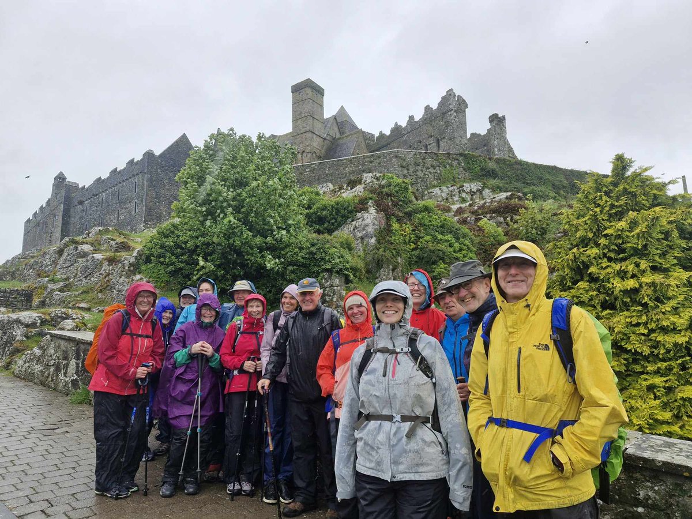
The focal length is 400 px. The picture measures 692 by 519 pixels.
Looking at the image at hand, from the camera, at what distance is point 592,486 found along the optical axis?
6.74 ft

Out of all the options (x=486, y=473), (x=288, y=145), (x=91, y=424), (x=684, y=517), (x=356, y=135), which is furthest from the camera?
(x=356, y=135)

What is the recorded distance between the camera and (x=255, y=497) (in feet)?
14.2

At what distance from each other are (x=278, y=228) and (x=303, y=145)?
1177 inches

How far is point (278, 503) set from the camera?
3.76 meters

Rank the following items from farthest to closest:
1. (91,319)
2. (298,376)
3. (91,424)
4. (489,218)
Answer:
(489,218) → (91,319) → (91,424) → (298,376)

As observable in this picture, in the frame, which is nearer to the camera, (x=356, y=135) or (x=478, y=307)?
(x=478, y=307)

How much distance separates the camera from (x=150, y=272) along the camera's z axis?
14523mm

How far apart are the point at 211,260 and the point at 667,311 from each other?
1223 centimetres

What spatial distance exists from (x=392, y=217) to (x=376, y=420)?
681 inches

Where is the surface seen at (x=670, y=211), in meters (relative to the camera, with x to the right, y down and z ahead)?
(5.26, -0.78, 6.50)

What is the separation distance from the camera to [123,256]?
53.1 ft

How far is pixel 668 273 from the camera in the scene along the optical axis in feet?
19.9

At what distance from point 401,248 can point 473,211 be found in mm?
7020

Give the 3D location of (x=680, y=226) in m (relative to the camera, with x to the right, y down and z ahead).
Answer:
(5.37, -0.52, 6.44)

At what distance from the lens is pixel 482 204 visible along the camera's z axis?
2345 centimetres

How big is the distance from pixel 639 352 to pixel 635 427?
1143 mm

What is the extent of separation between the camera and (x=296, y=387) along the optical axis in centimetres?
429

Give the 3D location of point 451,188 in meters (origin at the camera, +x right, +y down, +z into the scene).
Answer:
(7.20, -4.80, 27.31)

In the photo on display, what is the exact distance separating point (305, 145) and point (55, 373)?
120ft

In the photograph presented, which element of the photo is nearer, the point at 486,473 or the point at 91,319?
the point at 486,473

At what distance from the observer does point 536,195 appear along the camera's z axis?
27.5 m

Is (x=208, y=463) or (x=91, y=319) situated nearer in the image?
(x=208, y=463)
